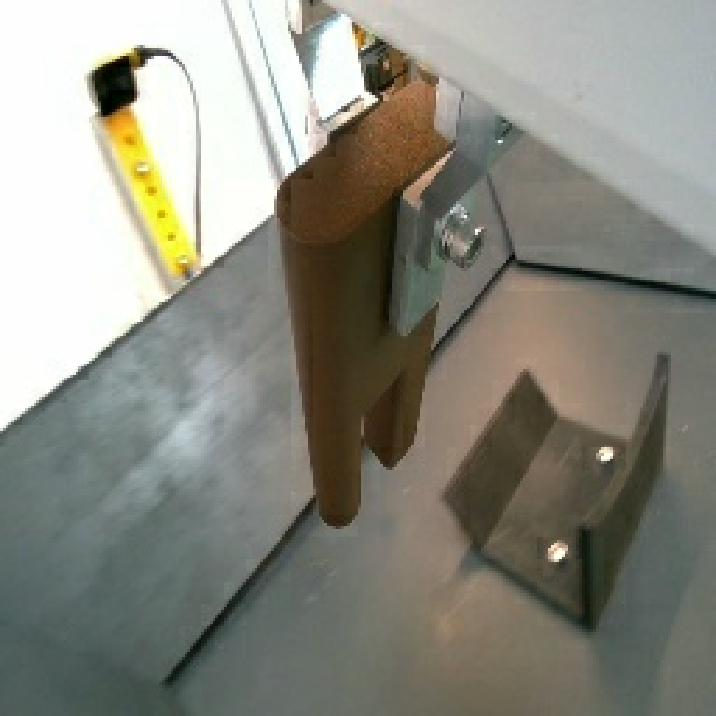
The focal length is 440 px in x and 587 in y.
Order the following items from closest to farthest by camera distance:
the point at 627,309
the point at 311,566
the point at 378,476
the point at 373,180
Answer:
1. the point at 373,180
2. the point at 311,566
3. the point at 378,476
4. the point at 627,309

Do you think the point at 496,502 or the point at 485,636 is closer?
the point at 485,636

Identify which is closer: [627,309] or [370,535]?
[370,535]

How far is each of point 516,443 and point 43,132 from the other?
51.8 cm

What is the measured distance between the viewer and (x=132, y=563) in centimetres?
35.0

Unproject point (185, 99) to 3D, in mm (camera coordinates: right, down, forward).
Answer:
(-187, -224, 496)

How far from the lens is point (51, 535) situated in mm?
344

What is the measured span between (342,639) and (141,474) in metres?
0.20

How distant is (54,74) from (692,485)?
0.63 m

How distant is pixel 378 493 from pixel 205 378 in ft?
0.59

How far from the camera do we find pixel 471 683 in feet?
0.88

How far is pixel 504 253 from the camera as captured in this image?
21.83 inches

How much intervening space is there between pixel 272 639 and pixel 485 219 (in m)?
0.44

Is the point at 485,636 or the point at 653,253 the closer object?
the point at 485,636

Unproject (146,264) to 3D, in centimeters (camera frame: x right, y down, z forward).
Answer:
(-24.4, -8.7, 52.4)

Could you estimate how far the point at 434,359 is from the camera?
0.48 m

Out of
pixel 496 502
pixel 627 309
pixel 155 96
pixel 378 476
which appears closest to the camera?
pixel 496 502

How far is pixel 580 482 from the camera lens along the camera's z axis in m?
0.32

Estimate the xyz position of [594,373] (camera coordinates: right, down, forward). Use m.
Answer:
(0.221, 0.008, 0.393)

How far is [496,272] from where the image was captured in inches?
21.37

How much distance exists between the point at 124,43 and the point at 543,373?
504mm

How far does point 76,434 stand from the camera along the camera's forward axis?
37.2 centimetres

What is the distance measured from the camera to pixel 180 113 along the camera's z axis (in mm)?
496
